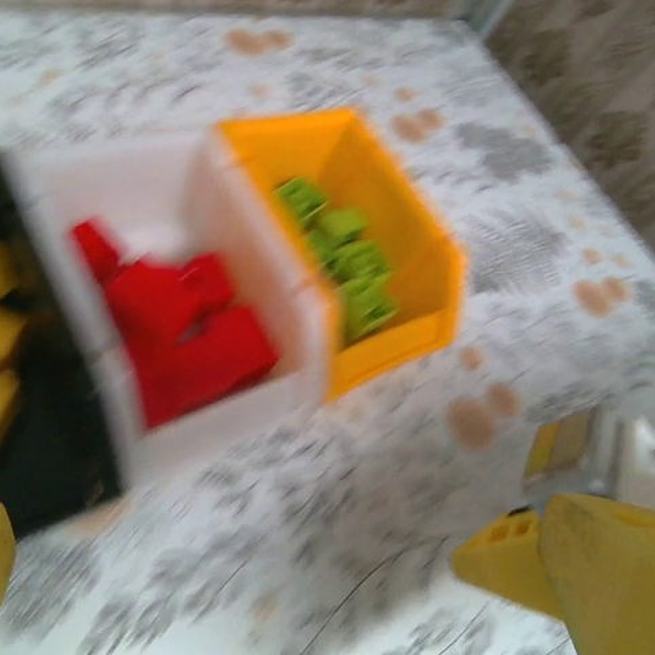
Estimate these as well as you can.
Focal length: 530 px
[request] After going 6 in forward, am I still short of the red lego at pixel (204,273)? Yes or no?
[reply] Yes
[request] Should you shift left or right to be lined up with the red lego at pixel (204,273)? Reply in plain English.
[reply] In this image, the red lego at pixel (204,273) sits on the gripper's left.
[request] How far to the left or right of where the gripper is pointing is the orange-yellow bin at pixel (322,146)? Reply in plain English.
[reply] Lining my fingers up with the orange-yellow bin at pixel (322,146) takes a sideways move of 3.9 cm right.
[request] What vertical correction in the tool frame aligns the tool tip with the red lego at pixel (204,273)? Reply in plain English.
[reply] The up/down offset of the red lego at pixel (204,273) from the tool axis, in the gripper's frame, is 4.1 cm down.
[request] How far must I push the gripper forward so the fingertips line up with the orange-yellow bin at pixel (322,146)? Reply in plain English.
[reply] Looking down the gripper's axis, the fingertips are behind the orange-yellow bin at pixel (322,146) by 34.3 cm.
